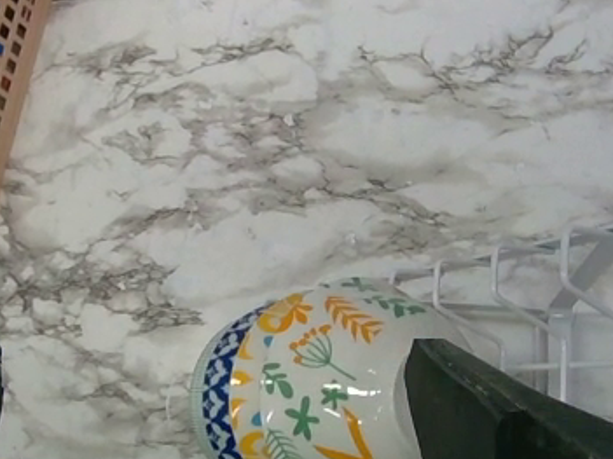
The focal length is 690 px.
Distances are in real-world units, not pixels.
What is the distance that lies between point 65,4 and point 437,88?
425mm

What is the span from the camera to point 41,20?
72.7cm

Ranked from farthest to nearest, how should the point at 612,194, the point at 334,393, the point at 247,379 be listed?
the point at 612,194 → the point at 247,379 → the point at 334,393

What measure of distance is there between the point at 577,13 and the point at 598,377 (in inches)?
10.60

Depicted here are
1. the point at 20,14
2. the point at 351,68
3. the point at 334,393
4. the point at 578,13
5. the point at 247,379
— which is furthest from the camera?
the point at 20,14

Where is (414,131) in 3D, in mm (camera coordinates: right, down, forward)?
(83, -75, 551)

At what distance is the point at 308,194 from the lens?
0.565 m

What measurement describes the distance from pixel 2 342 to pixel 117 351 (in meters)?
0.133

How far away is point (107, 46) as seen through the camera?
69.3 centimetres

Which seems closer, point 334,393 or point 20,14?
point 334,393

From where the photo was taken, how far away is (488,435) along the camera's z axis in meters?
0.106

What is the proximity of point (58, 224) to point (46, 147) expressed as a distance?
0.089 metres

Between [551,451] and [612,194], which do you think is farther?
[612,194]

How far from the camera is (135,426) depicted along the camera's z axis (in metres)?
0.551

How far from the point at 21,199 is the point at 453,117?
1.377 ft

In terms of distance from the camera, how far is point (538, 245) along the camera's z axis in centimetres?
48.3

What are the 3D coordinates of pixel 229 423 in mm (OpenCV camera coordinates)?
(-41, 102, 356)

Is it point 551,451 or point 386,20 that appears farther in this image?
point 386,20

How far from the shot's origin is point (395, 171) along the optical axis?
0.546m

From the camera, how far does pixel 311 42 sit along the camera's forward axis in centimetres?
61.0

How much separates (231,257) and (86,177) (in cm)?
18.4

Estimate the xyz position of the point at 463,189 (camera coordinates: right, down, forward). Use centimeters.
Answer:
(11.5, -2.9, 52.4)

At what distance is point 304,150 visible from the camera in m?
0.578
